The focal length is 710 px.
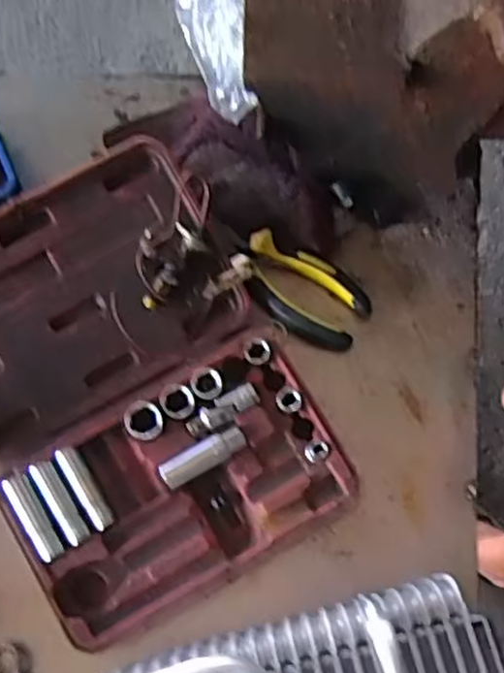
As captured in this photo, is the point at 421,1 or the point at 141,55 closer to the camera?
the point at 421,1

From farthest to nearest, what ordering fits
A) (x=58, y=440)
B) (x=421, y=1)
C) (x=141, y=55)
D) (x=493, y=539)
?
(x=141, y=55)
(x=493, y=539)
(x=58, y=440)
(x=421, y=1)

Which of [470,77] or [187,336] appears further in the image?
[187,336]

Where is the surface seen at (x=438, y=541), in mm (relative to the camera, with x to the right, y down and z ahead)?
(141, 155, 514)

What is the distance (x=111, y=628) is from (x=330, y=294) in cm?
30.3

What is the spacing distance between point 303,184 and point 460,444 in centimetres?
23.7

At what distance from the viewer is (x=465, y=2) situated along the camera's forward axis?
1.468 ft

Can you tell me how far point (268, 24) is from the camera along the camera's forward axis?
0.492 metres

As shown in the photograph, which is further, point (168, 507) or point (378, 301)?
point (378, 301)

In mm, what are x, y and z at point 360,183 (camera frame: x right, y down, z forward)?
(88, -118, 597)

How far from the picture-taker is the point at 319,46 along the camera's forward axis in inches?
19.20

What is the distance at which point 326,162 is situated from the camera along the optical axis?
587 millimetres

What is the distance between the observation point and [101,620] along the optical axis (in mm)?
485

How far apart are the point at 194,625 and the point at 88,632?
0.251 ft

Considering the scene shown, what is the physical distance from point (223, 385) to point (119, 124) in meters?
0.247

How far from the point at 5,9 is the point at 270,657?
1.456m

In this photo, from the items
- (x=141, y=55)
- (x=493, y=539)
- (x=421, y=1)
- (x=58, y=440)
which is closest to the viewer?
(x=421, y=1)

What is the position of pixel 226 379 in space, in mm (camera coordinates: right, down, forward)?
(-19, 35, 540)

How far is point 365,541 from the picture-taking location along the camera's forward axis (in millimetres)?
513

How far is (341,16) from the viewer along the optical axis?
492 millimetres

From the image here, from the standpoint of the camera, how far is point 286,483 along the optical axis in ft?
1.670

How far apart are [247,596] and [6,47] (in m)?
1.343

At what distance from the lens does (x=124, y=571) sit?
1.640 ft
